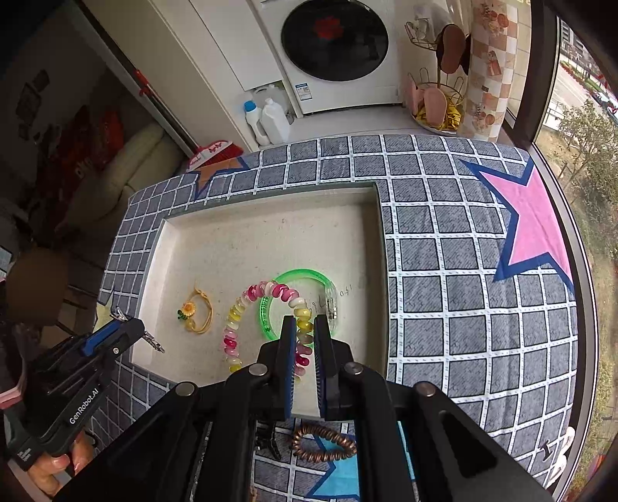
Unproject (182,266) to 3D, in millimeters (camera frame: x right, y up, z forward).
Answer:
(-164, -4, 294)

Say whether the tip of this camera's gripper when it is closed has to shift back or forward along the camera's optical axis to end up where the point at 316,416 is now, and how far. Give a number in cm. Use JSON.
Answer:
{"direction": "forward", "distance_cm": 2.6}

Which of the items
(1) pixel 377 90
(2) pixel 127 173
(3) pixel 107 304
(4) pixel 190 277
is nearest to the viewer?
(4) pixel 190 277

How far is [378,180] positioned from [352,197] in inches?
1.91

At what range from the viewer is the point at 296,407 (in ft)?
0.617

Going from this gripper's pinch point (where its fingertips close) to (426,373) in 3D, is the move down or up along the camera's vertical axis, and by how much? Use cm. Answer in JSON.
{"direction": "down", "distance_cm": 5.8}

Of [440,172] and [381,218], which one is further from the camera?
[440,172]

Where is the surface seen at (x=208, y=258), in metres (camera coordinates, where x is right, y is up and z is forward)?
(-0.118, 0.007, 0.283)

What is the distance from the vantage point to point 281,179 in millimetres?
298

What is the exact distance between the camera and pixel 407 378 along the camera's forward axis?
6.78 inches

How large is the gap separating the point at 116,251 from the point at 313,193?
1.386 ft

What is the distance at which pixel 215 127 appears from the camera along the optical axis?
96.4 cm

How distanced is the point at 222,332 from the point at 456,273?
0.802 feet

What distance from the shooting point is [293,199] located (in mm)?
251

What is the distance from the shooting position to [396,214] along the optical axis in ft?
0.764

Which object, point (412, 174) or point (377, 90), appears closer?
point (412, 174)

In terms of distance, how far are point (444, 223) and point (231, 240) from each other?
0.244 metres

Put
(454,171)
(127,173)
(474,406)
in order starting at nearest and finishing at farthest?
(474,406)
(454,171)
(127,173)

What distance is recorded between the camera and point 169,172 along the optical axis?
1121 millimetres

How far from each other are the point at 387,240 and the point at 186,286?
0.245 meters

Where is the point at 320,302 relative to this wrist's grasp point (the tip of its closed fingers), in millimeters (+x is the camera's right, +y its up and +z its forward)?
(15, 1, 89)

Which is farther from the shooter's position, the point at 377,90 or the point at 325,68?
the point at 377,90

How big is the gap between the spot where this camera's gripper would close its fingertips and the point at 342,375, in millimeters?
58

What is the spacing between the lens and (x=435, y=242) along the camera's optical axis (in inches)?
8.23

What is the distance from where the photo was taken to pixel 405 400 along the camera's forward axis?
0.201ft

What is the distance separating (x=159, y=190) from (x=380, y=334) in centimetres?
45.9

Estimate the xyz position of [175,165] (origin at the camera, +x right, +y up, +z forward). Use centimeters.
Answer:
(-74.2, 57.3, 115.9)
